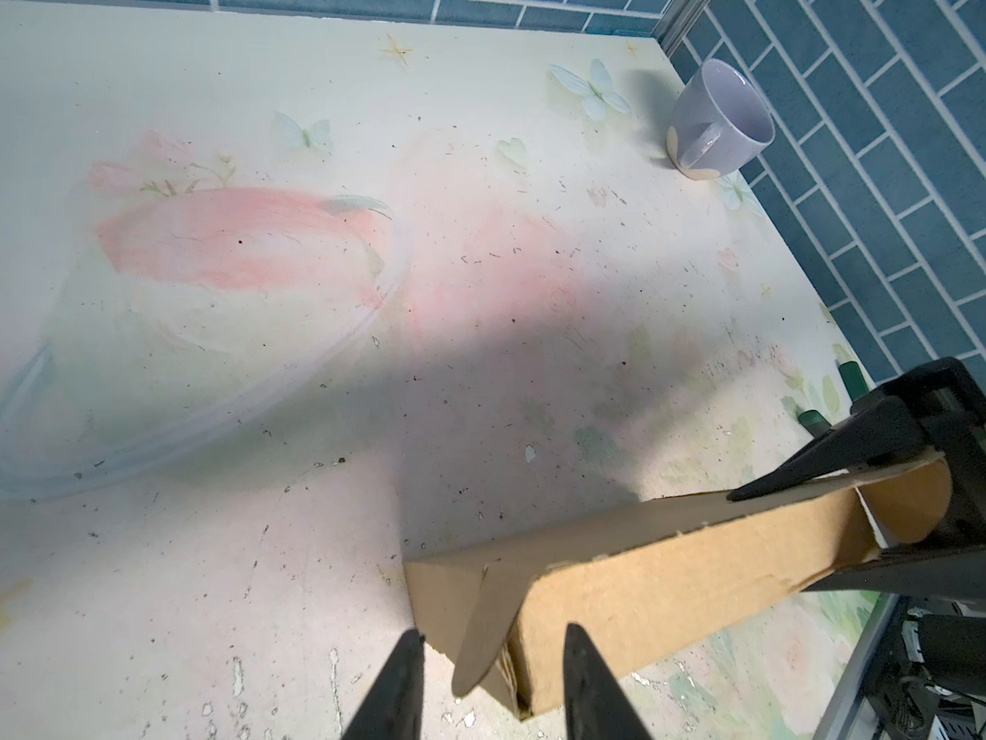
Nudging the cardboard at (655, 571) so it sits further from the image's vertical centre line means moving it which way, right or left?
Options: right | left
right
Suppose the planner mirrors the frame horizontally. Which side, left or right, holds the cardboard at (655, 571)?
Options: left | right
left
